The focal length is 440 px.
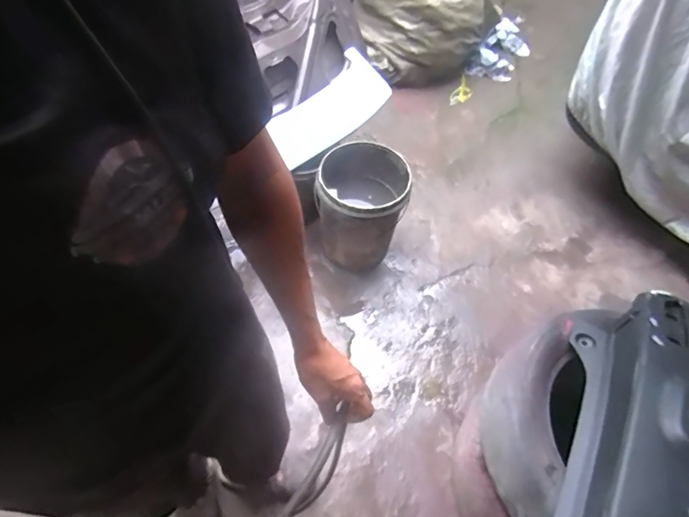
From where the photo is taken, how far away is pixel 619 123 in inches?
57.25

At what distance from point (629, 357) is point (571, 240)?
1129 mm

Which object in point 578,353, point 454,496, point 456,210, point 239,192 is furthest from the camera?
point 456,210

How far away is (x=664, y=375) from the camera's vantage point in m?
0.707

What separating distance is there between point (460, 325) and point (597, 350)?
592 mm

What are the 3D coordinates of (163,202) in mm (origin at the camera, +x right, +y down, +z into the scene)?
(-108, -33, 258)

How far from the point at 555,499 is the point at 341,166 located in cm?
117.7

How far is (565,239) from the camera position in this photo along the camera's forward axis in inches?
66.59

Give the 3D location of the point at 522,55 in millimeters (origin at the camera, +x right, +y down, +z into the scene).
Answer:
(994, -1133, 2460)

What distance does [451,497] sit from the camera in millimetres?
1179

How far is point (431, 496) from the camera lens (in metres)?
1.198

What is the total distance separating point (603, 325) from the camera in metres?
0.945

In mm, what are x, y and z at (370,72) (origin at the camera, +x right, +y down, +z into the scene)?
(102, -732, 1719)

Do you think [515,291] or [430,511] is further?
[515,291]

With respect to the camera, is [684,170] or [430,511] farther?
[684,170]

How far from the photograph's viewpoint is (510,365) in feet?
2.912

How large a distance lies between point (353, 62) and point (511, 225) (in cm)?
89.2

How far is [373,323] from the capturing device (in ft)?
4.852

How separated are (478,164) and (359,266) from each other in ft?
2.365

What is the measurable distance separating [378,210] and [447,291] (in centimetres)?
44.1

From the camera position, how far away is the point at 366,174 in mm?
1533

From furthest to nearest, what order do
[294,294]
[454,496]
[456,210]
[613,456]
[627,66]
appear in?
[456,210] → [627,66] → [454,496] → [613,456] → [294,294]

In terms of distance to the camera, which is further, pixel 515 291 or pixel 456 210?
pixel 456 210
